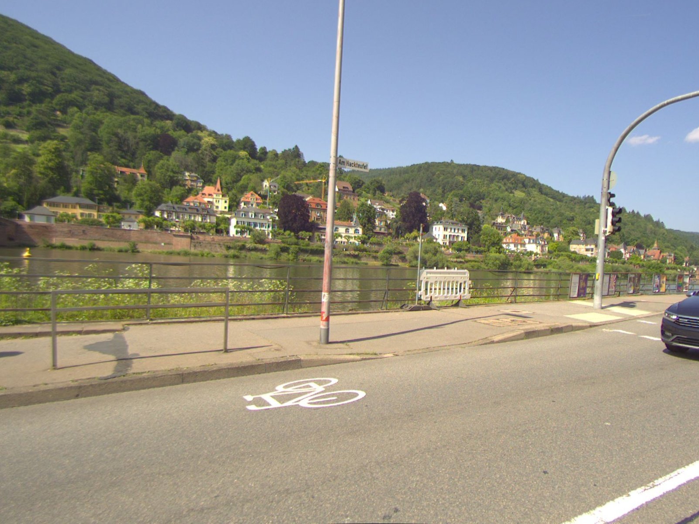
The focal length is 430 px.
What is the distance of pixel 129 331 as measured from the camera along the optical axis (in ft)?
24.6

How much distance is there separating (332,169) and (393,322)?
3.52m

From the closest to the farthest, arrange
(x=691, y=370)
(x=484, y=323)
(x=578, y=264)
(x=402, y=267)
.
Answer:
(x=691, y=370) < (x=484, y=323) < (x=402, y=267) < (x=578, y=264)

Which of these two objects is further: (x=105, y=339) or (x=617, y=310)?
(x=617, y=310)

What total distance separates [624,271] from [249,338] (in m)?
18.6

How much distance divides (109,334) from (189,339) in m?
1.39

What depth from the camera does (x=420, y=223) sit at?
11.3 meters

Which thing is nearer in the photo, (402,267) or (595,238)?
(402,267)

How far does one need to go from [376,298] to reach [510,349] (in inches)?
164

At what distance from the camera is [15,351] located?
20.1 feet

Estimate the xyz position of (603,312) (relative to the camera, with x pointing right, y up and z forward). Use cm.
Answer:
(761, -145, 1236)

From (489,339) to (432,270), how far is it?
13.0 feet

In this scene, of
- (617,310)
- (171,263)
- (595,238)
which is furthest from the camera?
(595,238)

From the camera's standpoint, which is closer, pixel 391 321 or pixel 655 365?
pixel 655 365

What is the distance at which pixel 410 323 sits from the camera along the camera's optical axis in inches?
358

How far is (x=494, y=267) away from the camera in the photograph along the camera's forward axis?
1344cm

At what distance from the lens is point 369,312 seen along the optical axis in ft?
34.0

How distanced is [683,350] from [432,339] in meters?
4.54

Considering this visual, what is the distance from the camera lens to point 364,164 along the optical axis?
7.46 metres

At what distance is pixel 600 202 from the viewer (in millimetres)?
13720

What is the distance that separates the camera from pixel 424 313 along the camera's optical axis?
33.8 feet

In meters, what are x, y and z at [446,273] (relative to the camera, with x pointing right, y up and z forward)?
(2.77, -0.32, 12.07)

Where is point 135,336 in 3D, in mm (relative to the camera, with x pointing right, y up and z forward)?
(-3396, -1144, 7120)
